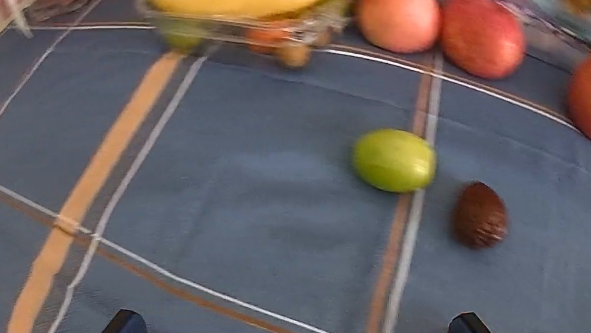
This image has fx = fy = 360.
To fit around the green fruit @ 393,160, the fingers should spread 0.051m.
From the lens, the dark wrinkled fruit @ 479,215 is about 0.190m away.
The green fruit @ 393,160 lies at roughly 0.204m from the camera.
